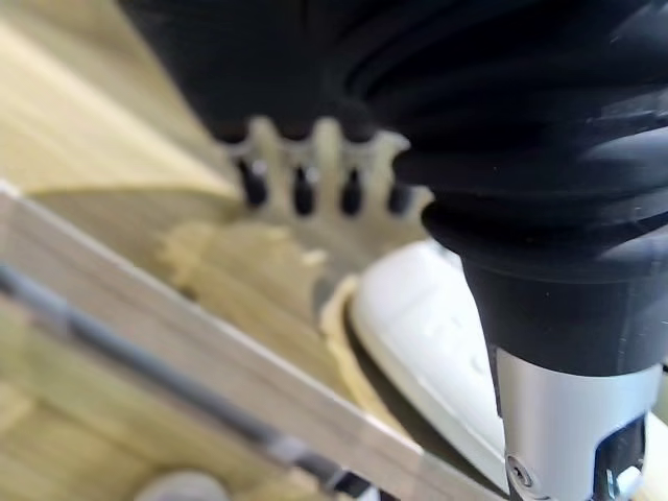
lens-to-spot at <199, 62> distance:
3.4in
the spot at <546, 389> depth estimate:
4.0in
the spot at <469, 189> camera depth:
2.7in
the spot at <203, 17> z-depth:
2.9in
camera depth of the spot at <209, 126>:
4.5in
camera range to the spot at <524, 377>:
4.1in
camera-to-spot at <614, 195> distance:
2.4in
